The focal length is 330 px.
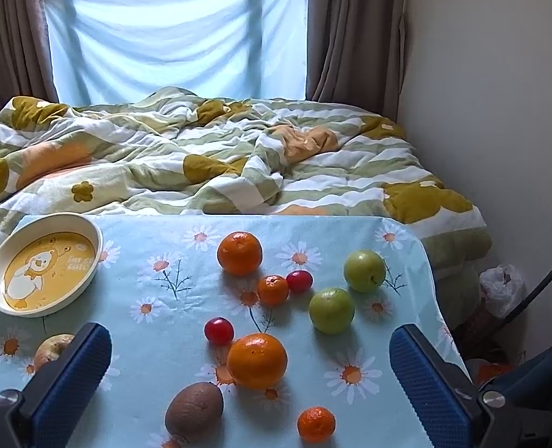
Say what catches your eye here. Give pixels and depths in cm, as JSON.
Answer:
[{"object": "light blue daisy cloth", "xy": [150, 298], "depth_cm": 38.9}, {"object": "wrinkled yellow-brown apple", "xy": [53, 347], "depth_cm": 25.9}, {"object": "brown kiwi", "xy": [193, 411], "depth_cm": 25.5}]

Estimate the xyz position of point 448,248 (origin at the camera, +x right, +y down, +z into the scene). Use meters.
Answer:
(0.379, 0.051, 0.657)

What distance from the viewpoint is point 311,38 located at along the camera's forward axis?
4.451 feet

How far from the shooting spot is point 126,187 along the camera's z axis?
2.758 ft

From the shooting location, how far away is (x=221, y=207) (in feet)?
2.390

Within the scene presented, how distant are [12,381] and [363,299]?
1.491ft

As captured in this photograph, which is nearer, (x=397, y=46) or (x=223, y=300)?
(x=223, y=300)

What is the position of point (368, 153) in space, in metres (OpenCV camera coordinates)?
(0.308, -0.236, 1.058)

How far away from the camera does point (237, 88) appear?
1587mm

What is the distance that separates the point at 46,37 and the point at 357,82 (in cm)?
151.3

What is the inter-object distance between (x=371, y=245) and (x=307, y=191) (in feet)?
1.433

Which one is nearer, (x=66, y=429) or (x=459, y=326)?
(x=66, y=429)

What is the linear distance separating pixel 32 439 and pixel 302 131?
3.943 feet

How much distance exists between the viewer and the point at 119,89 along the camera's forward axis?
1.473m

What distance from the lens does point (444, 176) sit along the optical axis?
3.722 feet

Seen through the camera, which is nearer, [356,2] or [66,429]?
[66,429]

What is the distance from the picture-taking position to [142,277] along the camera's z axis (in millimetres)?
415

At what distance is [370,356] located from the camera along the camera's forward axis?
34.5 centimetres
